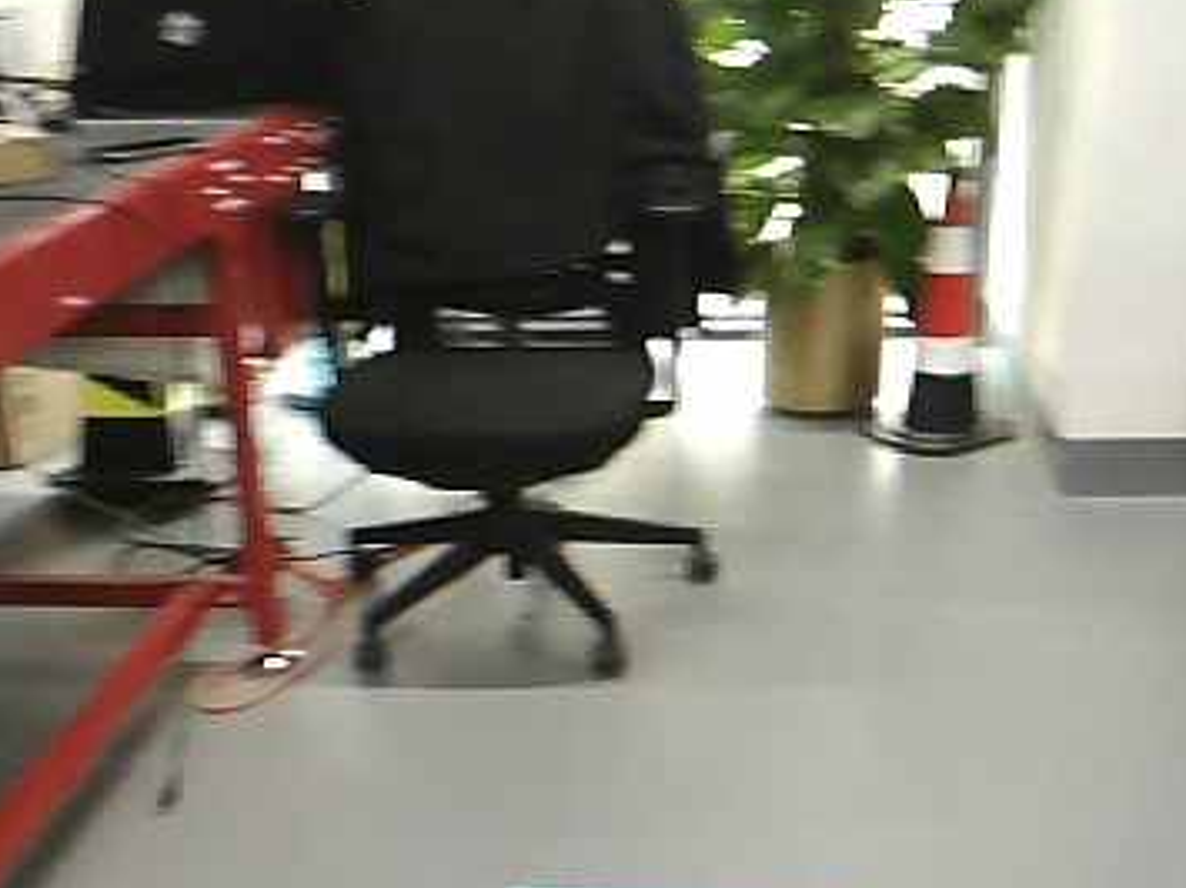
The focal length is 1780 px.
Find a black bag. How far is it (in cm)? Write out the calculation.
Position in the image: (215, 1)
Edges: (81, 8), (342, 8)
Size in the image = 342 - 81 = 261 px
Actual size ≈ 37.0 cm
Distance from the camera = focal length · actual size / size in the image = 1780 · 37.0 / 261 = 252.3 cm
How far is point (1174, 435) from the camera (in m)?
3.230
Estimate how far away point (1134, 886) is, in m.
2.111
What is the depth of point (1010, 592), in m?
2.881
